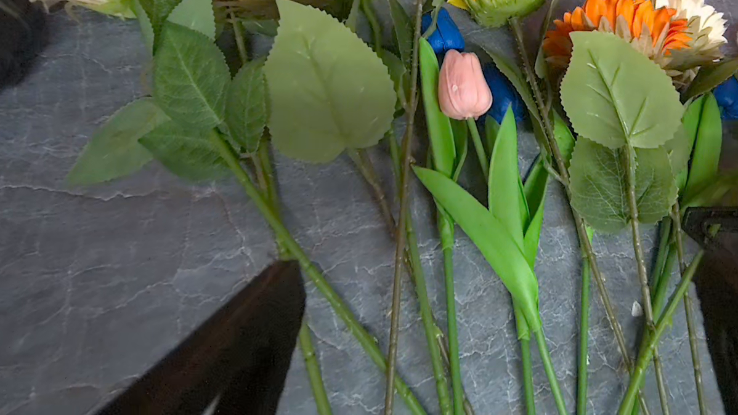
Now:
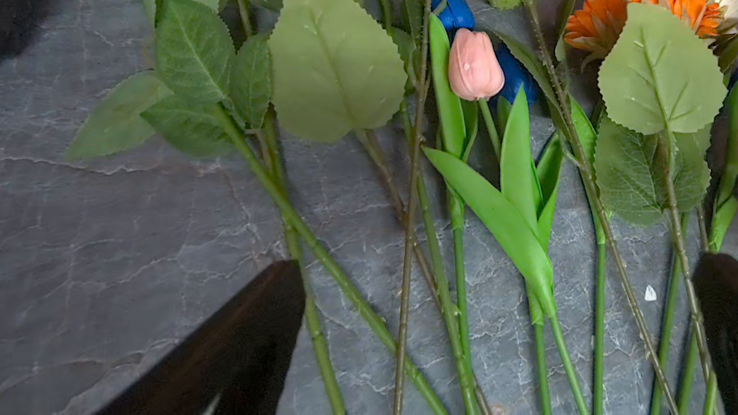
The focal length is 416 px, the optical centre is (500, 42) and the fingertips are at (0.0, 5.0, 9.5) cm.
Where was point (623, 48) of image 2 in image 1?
[578, 70]
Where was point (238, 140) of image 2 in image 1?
[233, 164]
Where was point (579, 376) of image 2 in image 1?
[567, 392]
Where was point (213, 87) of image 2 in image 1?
[209, 112]
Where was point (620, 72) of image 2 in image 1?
[581, 91]
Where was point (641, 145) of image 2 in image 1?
[615, 156]
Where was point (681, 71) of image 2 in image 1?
[638, 90]
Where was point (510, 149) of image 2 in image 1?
[498, 168]
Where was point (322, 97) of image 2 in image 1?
[315, 119]
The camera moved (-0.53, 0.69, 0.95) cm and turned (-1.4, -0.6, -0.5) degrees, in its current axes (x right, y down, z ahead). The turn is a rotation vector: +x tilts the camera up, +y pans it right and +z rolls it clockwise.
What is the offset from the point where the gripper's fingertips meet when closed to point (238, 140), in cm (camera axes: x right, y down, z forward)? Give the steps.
Match in image 1: (233, 164)
Lens distortion: small, but non-square pixels can throw off triangulation
Depth by eye: about 22.5 cm
Right of the camera: about -14.2 cm
Down from the camera: about 4.9 cm
From the fingertips = (right, down, depth) - fingertips = (-14.2, 4.9, 22.5) - (0.0, 5.0, 9.5) = (-14.2, -0.1, 13.0) cm
If I closed now, would that point be between the fingertips? no
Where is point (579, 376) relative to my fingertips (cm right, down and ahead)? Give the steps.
Match in image 1: (567, 392)
Lens distortion: small
With the camera's turn undone = (567, 392) rotated by (1.4, 0.6, 0.5) degrees = (567, 376)
Parallax in x = 567 - 579 = -12 px
Pixels from centre = 567 - 500 = 67 px
Depth = (focal length * move right - pixels from centre * move ahead) / parallax = (416 * (-0.53) - 67 * 0.95) / (-12) = (-220.48 - 63.65) / (-12) = -284.13 / (-12) = 23.7 cm
Right of the camera: about 4.5 cm
Down from the camera: about 17.9 cm
From the fingertips = (right, down, depth) - fingertips = (4.5, 17.9, 23.7) - (0.0, 5.0, 9.5) = (4.5, 12.9, 14.2) cm
If I closed now, would that point be between the fingertips? no
